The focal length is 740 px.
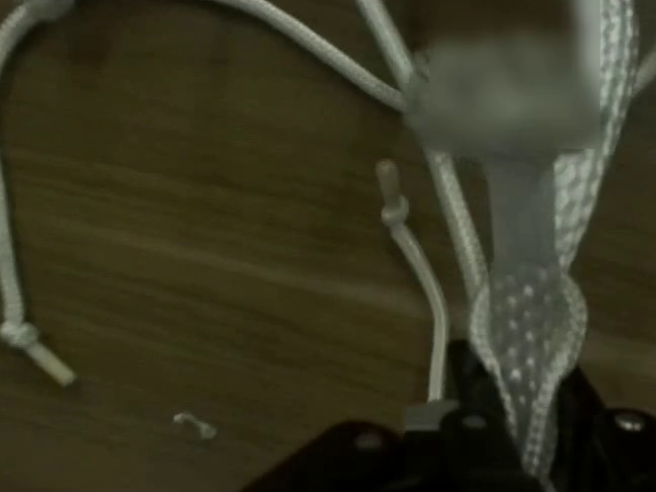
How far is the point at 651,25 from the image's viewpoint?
0.888ft

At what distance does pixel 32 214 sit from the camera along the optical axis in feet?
0.931

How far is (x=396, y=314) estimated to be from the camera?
0.919 ft

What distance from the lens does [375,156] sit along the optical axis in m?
0.277

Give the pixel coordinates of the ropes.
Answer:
(615,33)

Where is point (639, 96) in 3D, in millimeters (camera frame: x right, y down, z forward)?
(115, -55, 272)

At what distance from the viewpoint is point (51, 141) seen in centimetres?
28.3

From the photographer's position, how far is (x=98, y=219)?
0.928ft

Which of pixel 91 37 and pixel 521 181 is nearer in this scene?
pixel 521 181

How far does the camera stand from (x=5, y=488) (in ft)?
0.956

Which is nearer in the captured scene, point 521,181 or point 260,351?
point 521,181

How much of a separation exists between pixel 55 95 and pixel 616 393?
0.781ft

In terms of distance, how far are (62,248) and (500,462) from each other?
0.710 feet

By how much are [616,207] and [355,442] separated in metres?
0.194

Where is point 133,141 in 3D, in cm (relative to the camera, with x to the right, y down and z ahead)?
(-7.1, -3.8, 28.1)

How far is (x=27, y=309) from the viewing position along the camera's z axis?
286 millimetres

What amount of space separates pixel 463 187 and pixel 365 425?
0.551 ft
